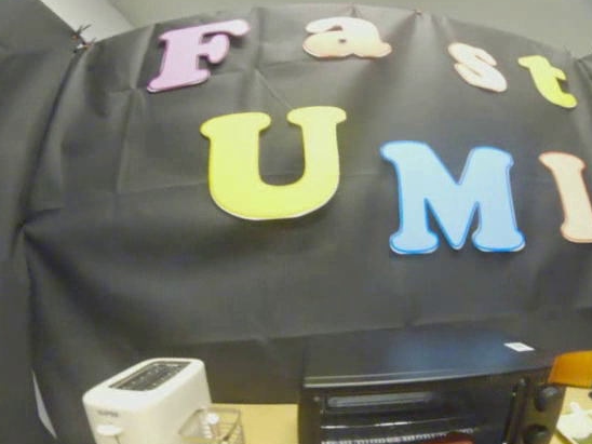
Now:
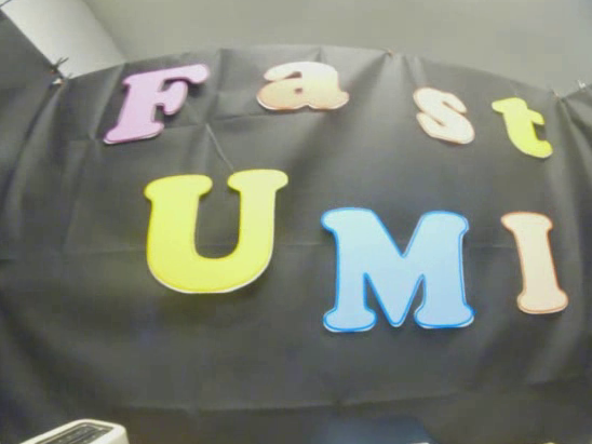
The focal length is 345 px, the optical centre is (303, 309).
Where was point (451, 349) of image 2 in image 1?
[507, 273]
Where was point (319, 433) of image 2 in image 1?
[414, 340]
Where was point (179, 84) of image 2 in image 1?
[220, 37]
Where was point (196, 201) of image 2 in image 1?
[256, 135]
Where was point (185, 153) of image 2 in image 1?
[237, 96]
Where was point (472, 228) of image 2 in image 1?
[516, 163]
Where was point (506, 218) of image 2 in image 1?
[543, 157]
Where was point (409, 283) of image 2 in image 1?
[466, 209]
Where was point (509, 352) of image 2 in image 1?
[558, 278]
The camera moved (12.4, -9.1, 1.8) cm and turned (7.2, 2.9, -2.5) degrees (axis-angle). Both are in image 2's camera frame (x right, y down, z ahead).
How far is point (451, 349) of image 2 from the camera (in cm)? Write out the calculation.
In image 1: (507, 273)
Lens distortion: too large to triangulate
Estimated depth ~ 76.6 cm
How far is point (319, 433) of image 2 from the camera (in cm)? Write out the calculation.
In image 1: (414, 340)
Lens distortion: too large to triangulate
Estimated depth ~ 51.2 cm
